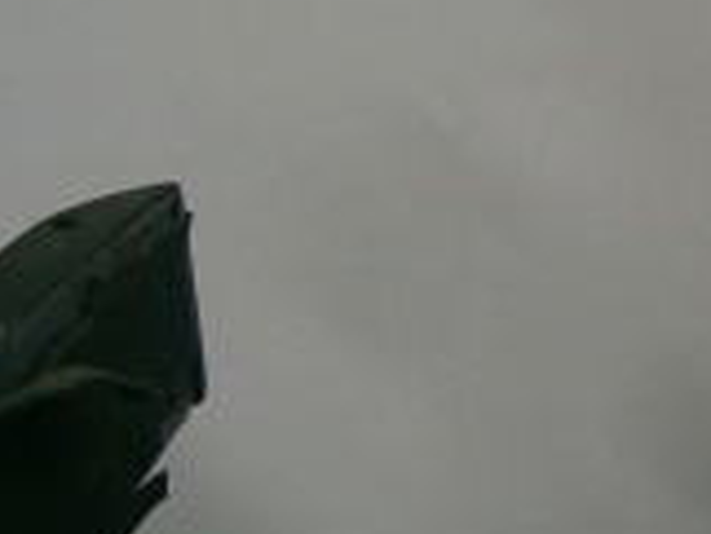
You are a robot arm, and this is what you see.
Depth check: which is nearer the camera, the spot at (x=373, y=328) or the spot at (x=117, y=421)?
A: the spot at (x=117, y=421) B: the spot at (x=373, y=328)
A

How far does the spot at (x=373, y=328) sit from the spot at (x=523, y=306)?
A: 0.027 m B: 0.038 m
A

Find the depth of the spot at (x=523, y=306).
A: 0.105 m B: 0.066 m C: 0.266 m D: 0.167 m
D

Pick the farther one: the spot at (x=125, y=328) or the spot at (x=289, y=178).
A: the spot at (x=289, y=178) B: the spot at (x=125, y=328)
A

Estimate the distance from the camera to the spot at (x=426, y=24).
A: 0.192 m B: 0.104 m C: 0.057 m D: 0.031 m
A

